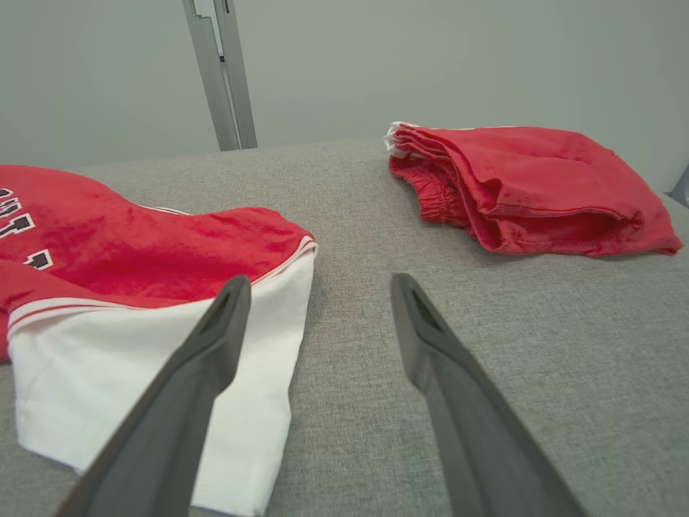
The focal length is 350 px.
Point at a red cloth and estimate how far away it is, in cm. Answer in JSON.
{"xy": [528, 185], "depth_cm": 20.4}
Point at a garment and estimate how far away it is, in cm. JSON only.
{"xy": [15, 264], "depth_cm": 20.4}
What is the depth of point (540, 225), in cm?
20.8
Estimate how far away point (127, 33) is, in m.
0.562
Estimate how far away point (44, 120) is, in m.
0.638
